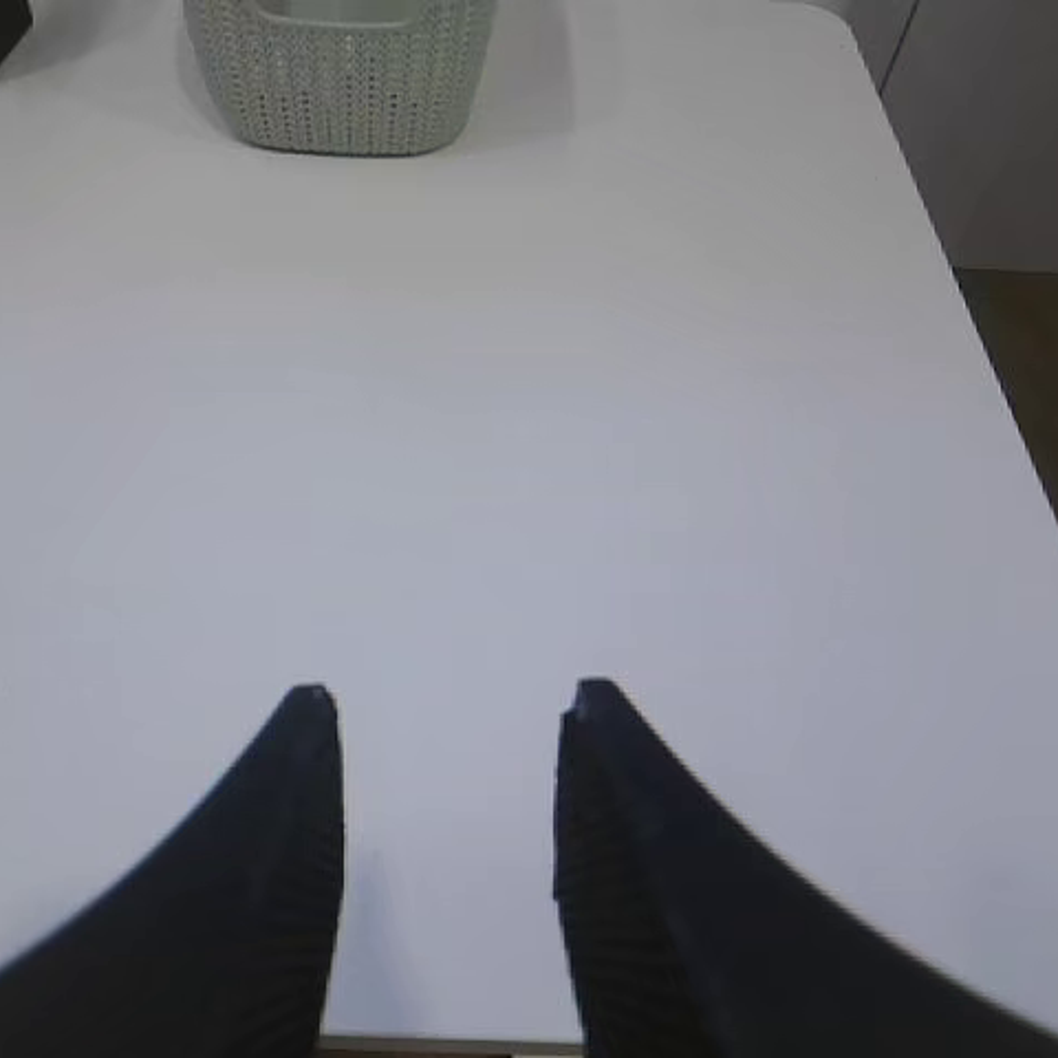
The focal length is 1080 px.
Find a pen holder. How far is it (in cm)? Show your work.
Pixel: (307, 76)
Opposite edges: (206, 78), (479, 78)
Size in the image = 479 - 206 = 273 px
Actual size ≈ 13.0 cm
Distance from the camera = focal length * actual size / size in the image = 1080 * 13.0 / 273 = 51.4 cm
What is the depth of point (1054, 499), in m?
1.371
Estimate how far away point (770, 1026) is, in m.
0.061
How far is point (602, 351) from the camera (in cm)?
47.3
